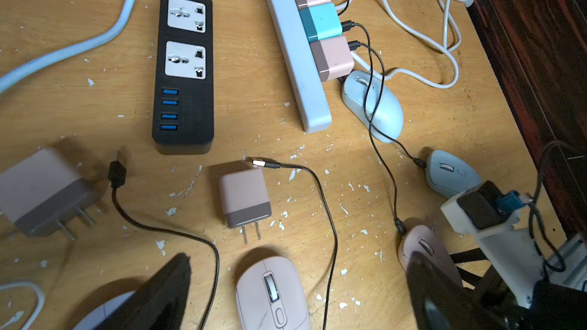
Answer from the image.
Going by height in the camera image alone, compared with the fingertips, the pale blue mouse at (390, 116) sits higher.
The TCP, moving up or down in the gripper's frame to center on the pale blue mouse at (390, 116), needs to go 3.4 cm down.
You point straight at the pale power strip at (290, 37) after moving 0.3 cm to the left and 5.9 cm up.
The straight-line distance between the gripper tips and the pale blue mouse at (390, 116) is 25.7 cm.
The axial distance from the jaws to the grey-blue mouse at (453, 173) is 21.0 cm.
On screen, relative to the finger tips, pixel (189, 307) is lower.
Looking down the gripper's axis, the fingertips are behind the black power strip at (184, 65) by 15.4 cm.
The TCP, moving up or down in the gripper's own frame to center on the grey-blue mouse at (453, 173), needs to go 11.2 cm down.
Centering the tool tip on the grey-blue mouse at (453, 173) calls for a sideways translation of 22.8 cm to the right.
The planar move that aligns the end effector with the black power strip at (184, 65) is 10.1 cm to the left and 4.2 cm up.
